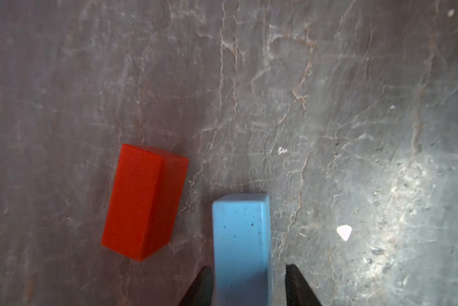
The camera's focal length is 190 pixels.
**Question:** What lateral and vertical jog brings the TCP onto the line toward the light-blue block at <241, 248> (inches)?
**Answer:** 0.2 inches to the left; 0.3 inches up.

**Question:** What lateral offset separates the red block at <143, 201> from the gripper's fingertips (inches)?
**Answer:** 2.4 inches to the left.

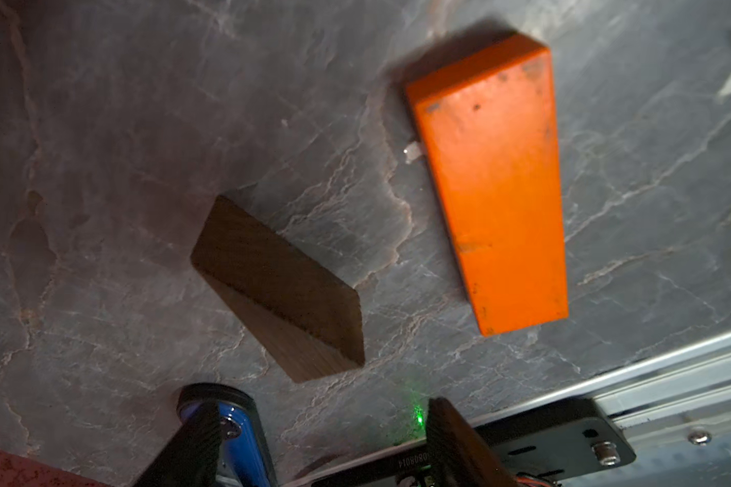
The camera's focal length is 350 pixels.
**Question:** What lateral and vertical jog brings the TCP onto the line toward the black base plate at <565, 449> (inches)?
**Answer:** 5.4 inches to the right; 4.3 inches down.

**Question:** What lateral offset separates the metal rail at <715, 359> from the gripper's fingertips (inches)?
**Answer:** 6.9 inches to the right.

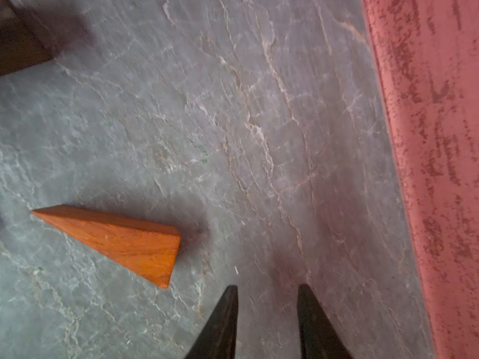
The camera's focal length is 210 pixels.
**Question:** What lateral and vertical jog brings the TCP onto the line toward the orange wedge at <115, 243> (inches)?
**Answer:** 2.7 inches to the left; 0.8 inches up.

